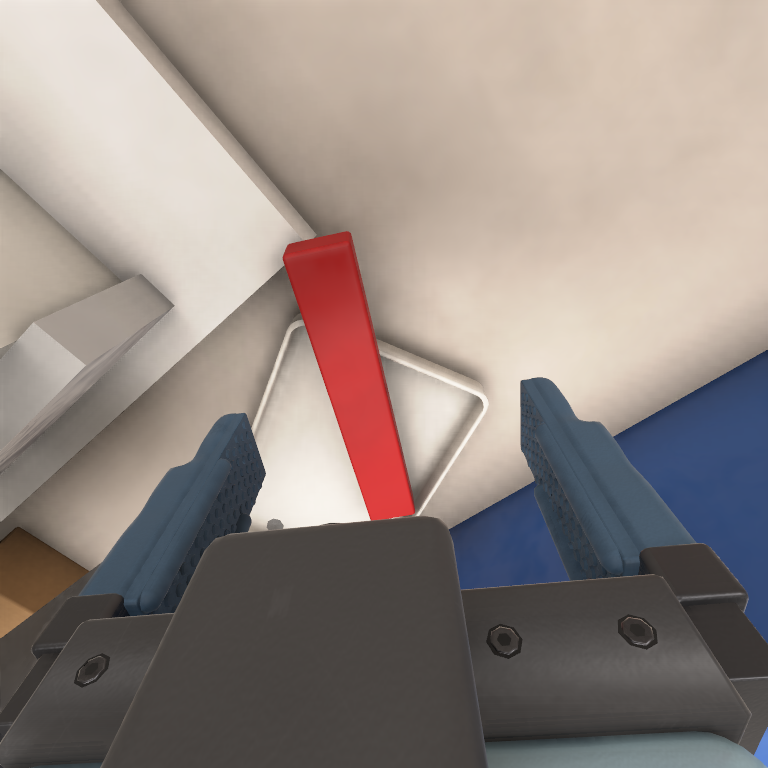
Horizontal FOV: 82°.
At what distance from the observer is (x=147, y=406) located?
0.901 ft

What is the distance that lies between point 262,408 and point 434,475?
115 millimetres

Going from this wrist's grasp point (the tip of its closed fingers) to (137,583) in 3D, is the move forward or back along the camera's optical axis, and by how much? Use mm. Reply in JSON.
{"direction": "back", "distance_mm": 65}

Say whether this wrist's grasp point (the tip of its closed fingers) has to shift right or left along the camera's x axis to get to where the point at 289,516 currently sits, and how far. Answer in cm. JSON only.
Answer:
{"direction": "left", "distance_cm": 6.7}

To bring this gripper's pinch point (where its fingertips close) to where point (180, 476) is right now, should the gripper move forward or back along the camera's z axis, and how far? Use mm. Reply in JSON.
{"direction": "back", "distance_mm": 34}

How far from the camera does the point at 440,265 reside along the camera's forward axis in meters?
0.233

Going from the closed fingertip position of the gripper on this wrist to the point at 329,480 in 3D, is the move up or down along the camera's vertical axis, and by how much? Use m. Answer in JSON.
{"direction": "down", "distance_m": 0.049}

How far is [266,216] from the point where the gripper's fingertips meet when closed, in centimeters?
11.1

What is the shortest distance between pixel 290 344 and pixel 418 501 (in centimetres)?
13.3

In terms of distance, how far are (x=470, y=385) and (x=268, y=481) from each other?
15.1 centimetres

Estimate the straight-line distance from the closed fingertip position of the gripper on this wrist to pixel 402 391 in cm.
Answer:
10.8

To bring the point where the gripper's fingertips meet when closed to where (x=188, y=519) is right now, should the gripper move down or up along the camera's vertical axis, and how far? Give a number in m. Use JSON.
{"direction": "down", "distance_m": 0.017}

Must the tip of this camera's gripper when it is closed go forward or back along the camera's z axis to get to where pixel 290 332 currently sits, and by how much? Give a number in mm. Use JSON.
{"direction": "forward", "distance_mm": 72}

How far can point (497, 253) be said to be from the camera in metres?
0.230

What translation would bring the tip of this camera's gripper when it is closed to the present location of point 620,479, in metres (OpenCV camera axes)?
(0.052, 0.005, -0.059)

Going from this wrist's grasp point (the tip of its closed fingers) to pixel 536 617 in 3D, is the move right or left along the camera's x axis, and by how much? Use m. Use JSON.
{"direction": "right", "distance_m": 0.021}

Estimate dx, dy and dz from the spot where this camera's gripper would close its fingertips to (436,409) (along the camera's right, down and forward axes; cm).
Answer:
(3.2, -0.1, 11.2)

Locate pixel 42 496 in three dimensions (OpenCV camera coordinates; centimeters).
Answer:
(-24.1, 7.9, 30.9)

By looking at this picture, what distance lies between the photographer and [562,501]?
115 mm

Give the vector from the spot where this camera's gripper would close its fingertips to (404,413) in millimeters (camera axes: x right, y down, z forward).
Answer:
(12, 2, 114)
